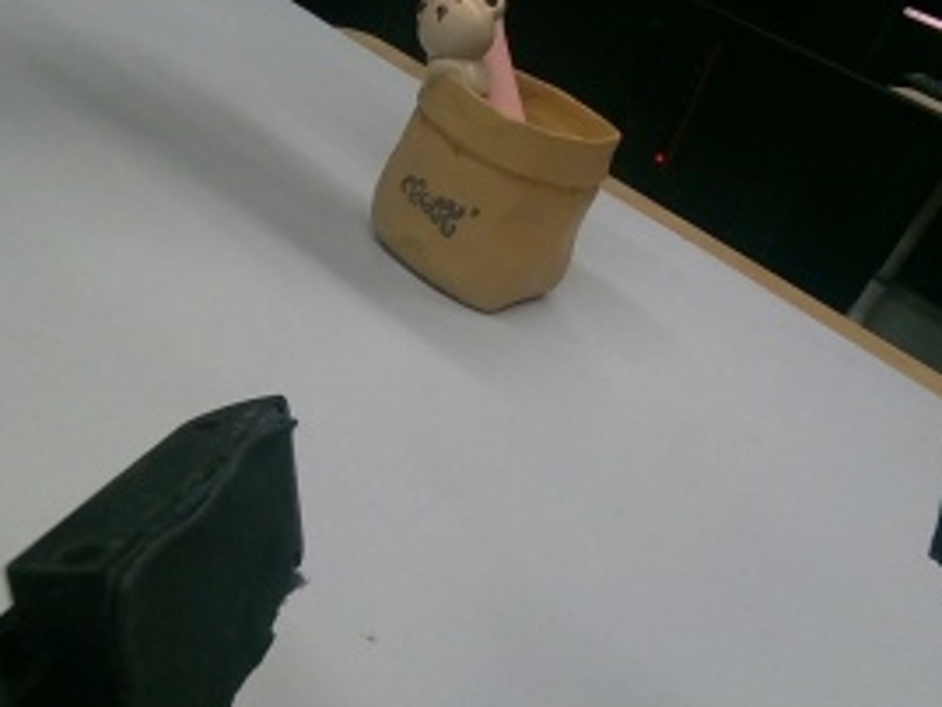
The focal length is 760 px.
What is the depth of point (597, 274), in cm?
37.7
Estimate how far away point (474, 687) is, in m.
0.167
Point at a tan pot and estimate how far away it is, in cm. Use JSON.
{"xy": [488, 187], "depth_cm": 27.6}
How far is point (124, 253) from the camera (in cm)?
25.1
